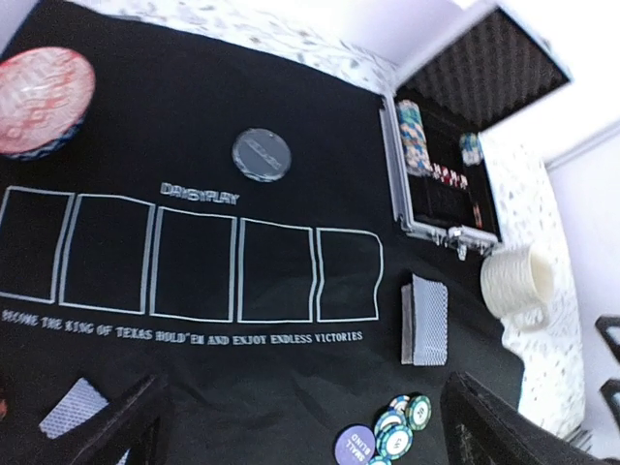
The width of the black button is 2.5 inches.
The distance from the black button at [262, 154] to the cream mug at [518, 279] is 14.1 inches.
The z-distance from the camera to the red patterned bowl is 7.8 inches.
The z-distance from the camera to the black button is 13.1 inches.
